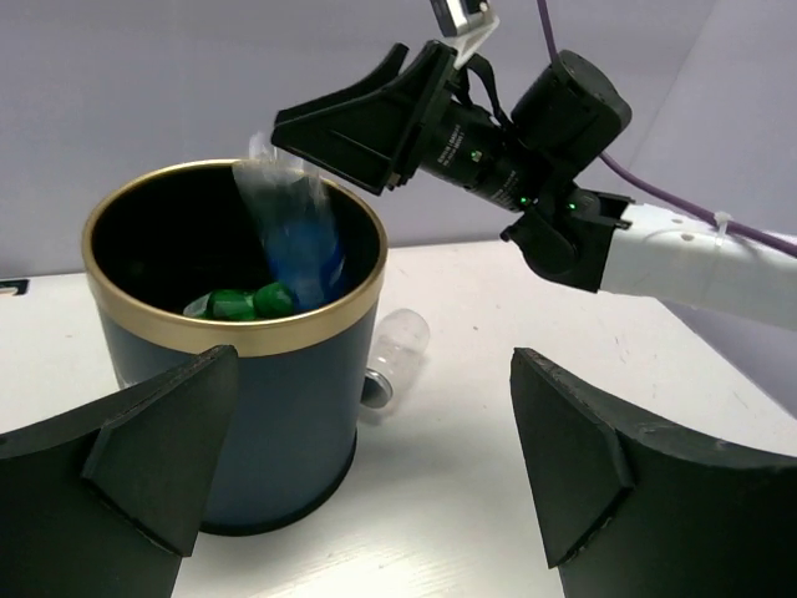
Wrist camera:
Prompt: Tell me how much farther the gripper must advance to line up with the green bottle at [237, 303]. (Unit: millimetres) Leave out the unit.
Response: 189

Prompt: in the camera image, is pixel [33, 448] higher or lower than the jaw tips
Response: lower

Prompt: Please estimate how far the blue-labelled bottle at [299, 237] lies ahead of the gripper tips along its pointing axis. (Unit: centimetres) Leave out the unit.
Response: 21.2

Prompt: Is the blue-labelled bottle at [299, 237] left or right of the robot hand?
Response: left

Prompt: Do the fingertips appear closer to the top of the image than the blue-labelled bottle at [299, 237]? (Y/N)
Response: N

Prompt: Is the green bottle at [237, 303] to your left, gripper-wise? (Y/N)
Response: Y

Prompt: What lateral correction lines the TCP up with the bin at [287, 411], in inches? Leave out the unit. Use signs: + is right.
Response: -2.7

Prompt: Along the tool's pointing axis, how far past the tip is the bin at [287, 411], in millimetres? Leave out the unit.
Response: 83

